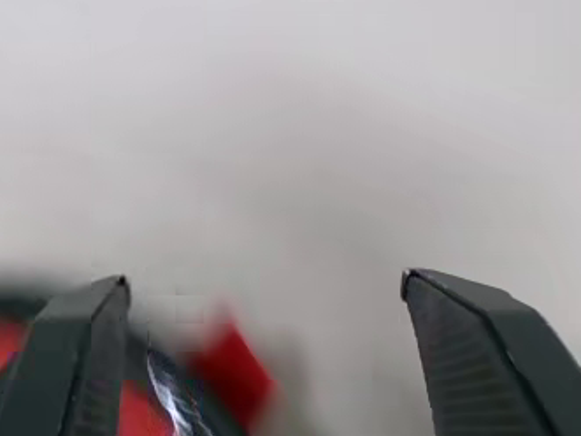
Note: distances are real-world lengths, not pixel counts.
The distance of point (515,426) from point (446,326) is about 2.1cm.
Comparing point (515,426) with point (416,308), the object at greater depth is point (416,308).
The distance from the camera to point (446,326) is 9.3cm.
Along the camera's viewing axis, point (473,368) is 8.3cm out.
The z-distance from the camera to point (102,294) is 8.8cm.
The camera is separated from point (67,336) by 7.5cm.
